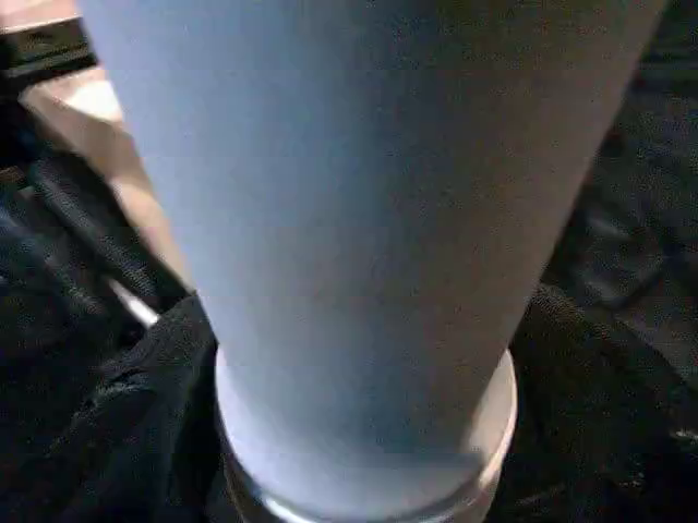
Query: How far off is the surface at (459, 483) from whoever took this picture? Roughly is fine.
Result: 7 centimetres.
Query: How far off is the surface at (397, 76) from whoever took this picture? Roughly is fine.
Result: 4 centimetres.
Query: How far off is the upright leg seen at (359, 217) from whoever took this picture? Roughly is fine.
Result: 4 centimetres.
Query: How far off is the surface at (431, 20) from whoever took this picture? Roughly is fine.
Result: 3 centimetres.
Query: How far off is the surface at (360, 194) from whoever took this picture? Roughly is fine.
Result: 4 centimetres.
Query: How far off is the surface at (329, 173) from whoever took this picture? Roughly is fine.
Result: 4 centimetres.
